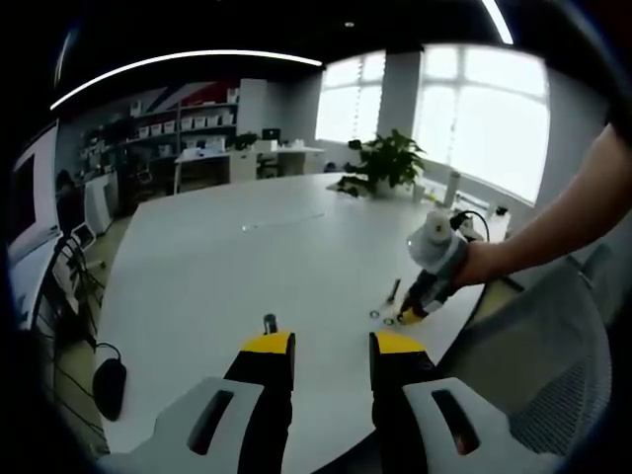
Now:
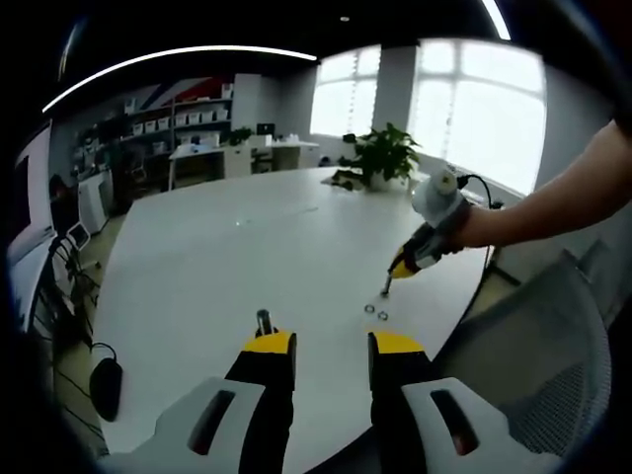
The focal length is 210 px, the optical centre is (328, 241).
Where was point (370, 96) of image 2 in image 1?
[375, 101]
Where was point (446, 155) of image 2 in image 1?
[451, 161]
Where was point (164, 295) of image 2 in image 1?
[169, 298]
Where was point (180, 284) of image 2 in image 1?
[185, 288]
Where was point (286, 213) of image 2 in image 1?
[292, 219]
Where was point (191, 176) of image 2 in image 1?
[196, 180]
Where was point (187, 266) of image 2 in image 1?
[192, 269]
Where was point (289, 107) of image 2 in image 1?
[295, 112]
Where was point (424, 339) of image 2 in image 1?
[427, 344]
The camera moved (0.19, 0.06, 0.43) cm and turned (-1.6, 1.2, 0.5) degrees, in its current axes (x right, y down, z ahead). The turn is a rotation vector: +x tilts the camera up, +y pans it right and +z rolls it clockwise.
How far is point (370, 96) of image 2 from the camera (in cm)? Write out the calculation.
In image 1: (375, 101)
Lens distortion: too large to triangulate
Depth ≈ 278.7 cm
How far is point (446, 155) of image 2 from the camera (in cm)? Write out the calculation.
In image 1: (451, 161)
Lens distortion: too large to triangulate
Depth ≈ 224.2 cm
